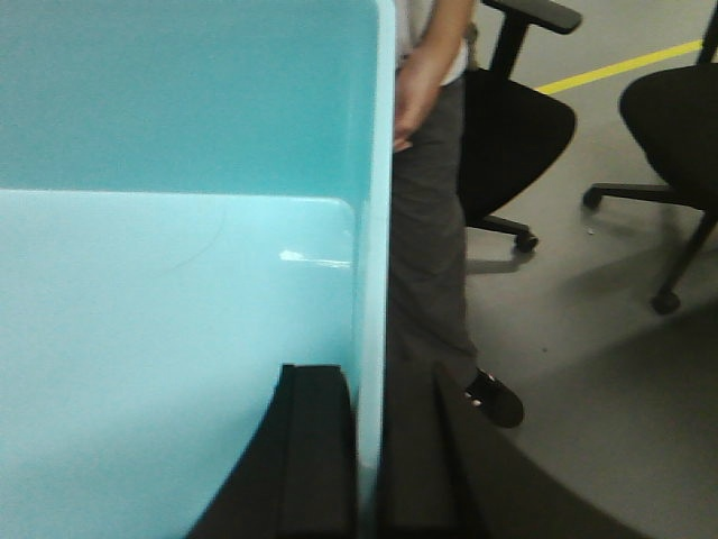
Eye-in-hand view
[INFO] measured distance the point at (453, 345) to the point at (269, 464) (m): 0.959
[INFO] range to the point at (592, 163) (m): 1.743
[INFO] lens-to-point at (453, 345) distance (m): 1.015
